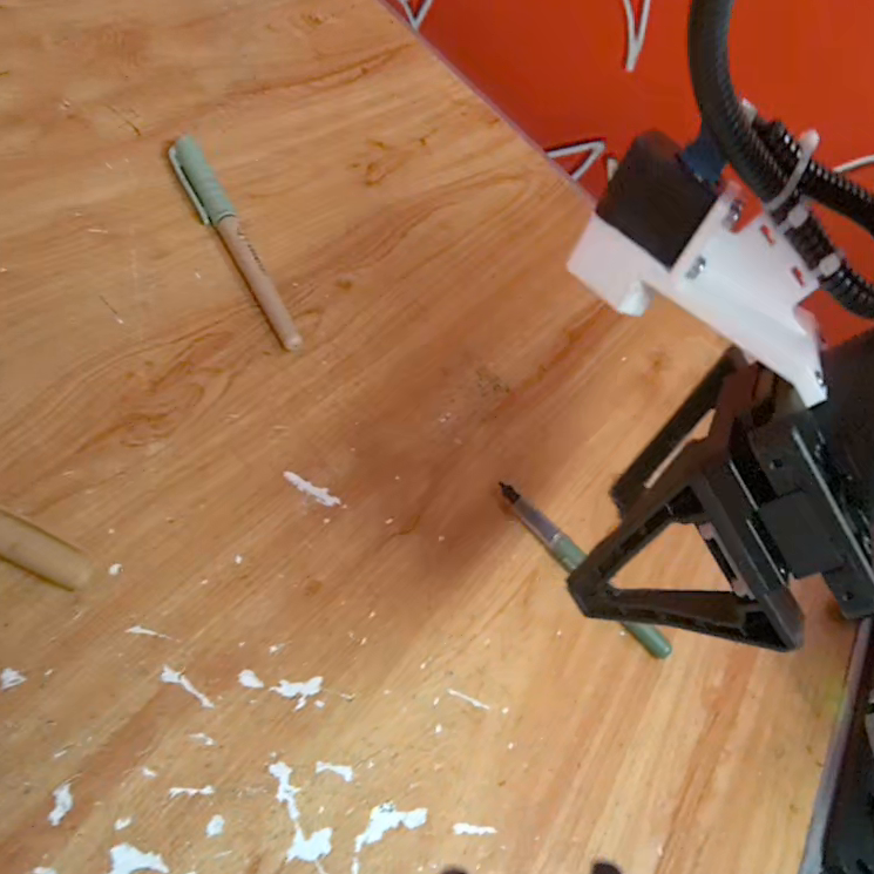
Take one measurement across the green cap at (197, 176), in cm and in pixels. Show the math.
Real size ≈ 5.1 cm
Endpoints: (177, 140), (220, 218)
Size in the image = √((220 − 177)² + (218 − 140)²) = 89 px
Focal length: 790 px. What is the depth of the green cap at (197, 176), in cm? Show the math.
Distance from the camera = focal length × real size / size in the image = 790 × 5.1 / 89 = 45.3 cm
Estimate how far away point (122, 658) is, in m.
0.292
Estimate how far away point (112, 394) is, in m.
0.347
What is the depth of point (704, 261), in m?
0.241
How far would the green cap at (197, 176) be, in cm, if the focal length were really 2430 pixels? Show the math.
Distance from the camera = focal length × real size / size in the image = 2430 × 5.1 / 89 = 139.2 cm
